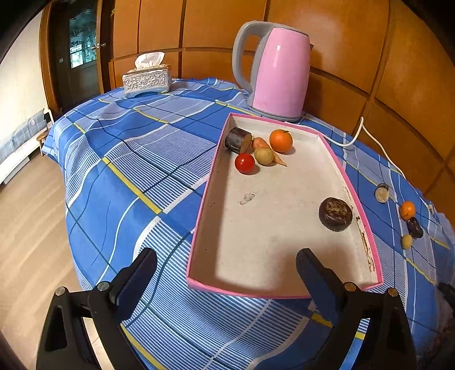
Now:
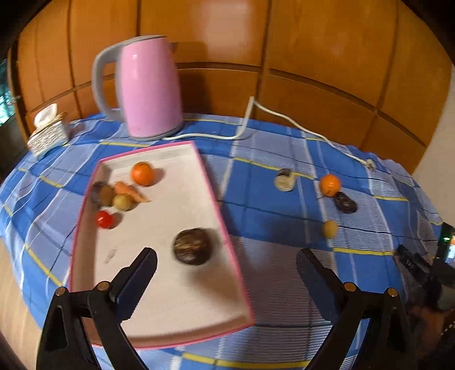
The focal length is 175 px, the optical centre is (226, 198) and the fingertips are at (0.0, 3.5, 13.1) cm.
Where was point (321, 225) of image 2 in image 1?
[400, 238]
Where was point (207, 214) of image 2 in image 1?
[343, 193]
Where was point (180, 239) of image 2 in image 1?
[331, 202]
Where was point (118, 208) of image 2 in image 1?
[256, 159]
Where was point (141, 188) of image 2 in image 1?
[276, 152]
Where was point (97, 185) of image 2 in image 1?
[239, 130]
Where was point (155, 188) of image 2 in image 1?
[288, 158]
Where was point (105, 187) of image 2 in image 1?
[248, 135]
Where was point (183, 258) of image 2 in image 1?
[330, 219]
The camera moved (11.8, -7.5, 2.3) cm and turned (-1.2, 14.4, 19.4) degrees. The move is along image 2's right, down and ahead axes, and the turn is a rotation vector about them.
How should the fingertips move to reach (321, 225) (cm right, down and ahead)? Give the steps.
In image 1: (400, 238)
Lens distortion: too large to triangulate
Estimated depth ~ 24.2 cm
Right of the camera ~ 15.0 cm
Down from the camera ~ 4.2 cm
From the fingertips = (right, down, depth) - fingertips = (15.0, 4.2, 24.2) - (0.0, 3.5, 13.1) = (15.0, 0.7, 11.1) cm
Between the fingers? no
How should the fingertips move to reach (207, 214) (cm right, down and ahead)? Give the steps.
In image 1: (343, 193)
Lens distortion: too large to triangulate
Estimated depth ~ 22.6 cm
Right of the camera = (x - centre x) * depth / focal length = (207 - 226) * 22.6 / 175 = -2.5 cm
Down from the camera = (y - centre y) * depth / focal length = (214 - 198) * 22.6 / 175 = 2.1 cm
From the fingertips = (right, down, depth) - fingertips = (-2.5, 2.1, 22.6) - (0.0, 3.5, 13.1) = (-2.5, -1.4, 9.5) cm
Between the fingers? no
